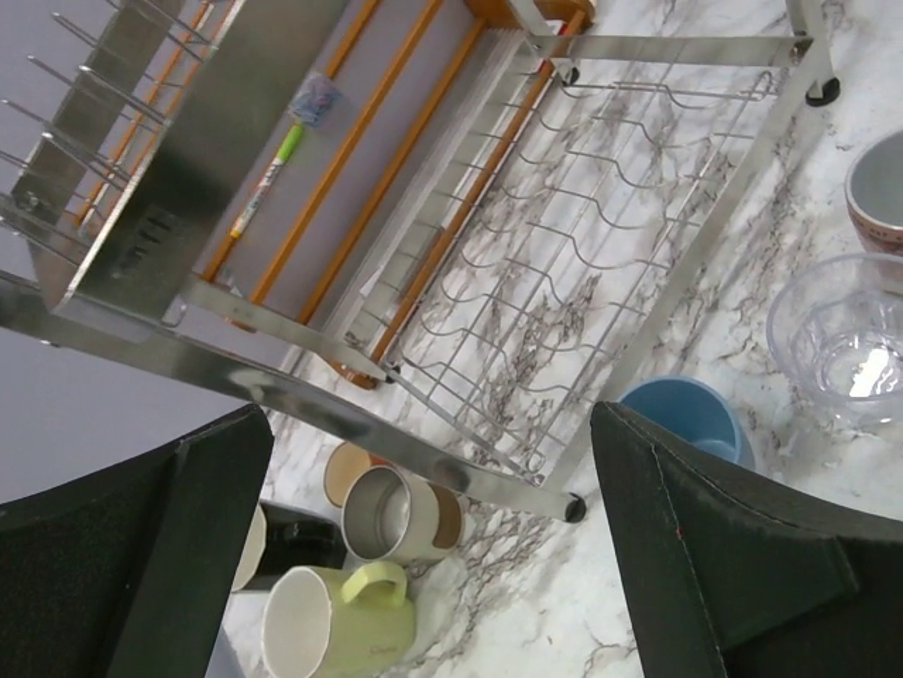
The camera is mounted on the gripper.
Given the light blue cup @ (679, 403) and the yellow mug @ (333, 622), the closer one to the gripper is the light blue cup.
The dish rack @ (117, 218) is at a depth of 0.18 m.
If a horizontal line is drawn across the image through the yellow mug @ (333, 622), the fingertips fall above it.
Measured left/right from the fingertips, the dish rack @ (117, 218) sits 0.10 m left.
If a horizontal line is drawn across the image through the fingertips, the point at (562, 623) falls below it.
